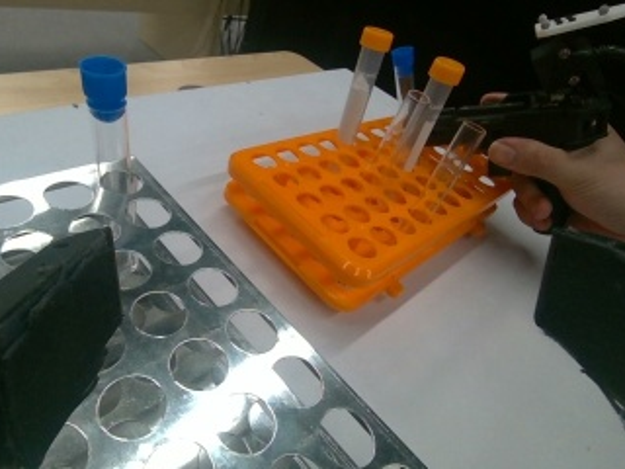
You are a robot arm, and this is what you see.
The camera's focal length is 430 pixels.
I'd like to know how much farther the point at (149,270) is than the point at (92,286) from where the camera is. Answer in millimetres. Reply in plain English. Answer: The point at (149,270) is 79 mm farther back.
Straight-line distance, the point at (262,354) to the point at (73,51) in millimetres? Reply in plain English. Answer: That's roughly 2077 mm.
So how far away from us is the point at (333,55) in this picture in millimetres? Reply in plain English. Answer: It's about 1377 mm away.
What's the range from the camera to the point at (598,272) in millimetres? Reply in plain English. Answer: That's 83 mm.
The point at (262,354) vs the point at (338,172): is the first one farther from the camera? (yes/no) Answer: No
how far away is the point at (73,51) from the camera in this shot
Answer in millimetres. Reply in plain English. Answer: 1754 mm.
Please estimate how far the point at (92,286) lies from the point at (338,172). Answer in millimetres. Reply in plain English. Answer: Around 249 mm.
